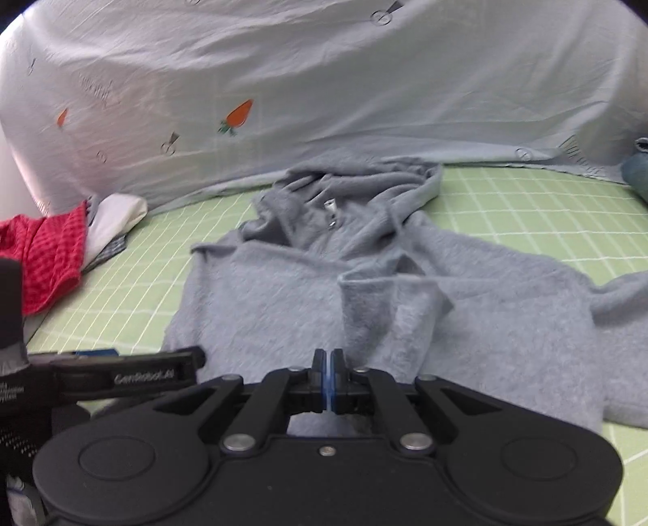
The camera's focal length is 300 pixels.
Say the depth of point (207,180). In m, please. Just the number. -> 0.482
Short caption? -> Robot gripper facing a garment on a bed
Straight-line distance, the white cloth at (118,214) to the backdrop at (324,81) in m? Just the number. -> 0.419
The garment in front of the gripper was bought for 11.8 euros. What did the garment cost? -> It cost 11.8 euros.
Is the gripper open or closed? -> The gripper is closed.
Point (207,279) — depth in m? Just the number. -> 0.270
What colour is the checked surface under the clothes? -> It is light green with white lines.
